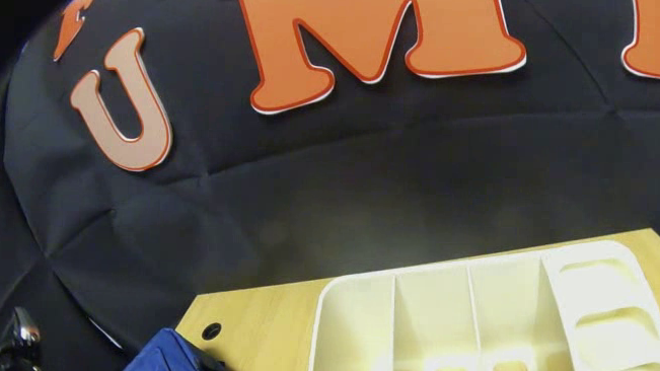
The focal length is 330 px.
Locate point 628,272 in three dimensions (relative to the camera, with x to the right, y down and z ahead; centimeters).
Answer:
(24.2, 6.8, 17.9)

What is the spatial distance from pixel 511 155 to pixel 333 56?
0.942 ft

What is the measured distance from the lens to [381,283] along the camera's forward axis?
326 mm

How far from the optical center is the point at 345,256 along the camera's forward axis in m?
0.599

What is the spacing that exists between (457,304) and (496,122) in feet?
0.895

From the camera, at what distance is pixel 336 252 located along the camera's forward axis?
59.7cm

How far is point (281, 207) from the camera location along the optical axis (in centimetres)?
56.3

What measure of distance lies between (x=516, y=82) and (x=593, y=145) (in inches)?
6.28

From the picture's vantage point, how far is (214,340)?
51.5 centimetres

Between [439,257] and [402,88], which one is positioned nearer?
[402,88]

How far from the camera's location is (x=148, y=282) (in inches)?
28.15

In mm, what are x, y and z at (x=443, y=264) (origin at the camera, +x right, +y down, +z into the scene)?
(111, 87, 300)

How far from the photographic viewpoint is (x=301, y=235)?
588 mm

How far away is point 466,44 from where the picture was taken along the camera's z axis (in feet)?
1.128

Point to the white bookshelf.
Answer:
[481, 343]

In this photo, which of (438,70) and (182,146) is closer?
(438,70)

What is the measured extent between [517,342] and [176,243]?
2.188 feet

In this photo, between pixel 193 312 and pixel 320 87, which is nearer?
pixel 320 87
